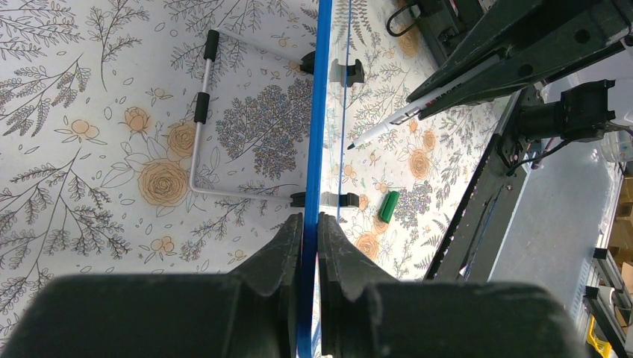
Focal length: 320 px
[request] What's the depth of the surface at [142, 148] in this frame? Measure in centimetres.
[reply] Depth: 26.1 centimetres.
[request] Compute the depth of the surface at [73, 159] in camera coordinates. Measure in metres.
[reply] The camera is 0.236 metres from the surface at [73, 159].
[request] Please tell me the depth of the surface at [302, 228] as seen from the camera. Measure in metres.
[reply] Estimated at 0.127 metres.
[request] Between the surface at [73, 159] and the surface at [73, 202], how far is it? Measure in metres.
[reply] That's roughly 0.032 metres.
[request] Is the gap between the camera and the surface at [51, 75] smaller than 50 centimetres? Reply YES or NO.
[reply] YES
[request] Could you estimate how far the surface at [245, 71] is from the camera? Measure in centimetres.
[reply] Approximately 31.2 centimetres.
